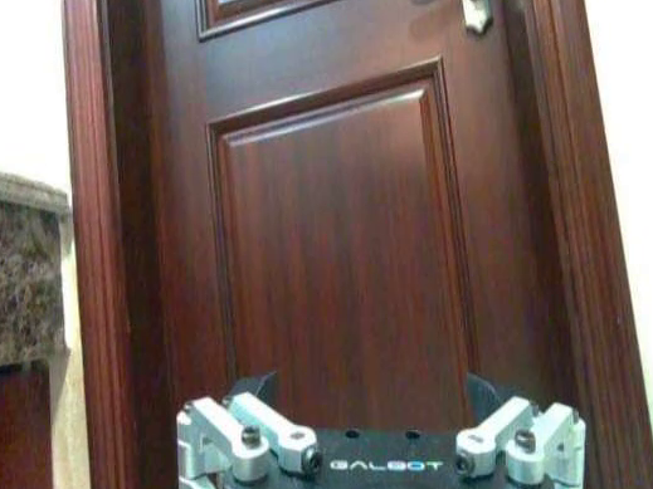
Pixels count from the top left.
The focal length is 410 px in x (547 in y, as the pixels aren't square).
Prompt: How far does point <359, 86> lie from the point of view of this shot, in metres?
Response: 0.740 m

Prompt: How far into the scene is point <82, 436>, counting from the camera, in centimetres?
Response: 72.1 cm

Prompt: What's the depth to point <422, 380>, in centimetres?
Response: 69.0 cm

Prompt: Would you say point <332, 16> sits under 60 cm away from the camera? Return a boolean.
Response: false

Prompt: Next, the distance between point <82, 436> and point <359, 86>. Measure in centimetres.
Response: 66.3 cm

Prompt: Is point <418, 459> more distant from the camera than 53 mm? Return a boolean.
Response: true

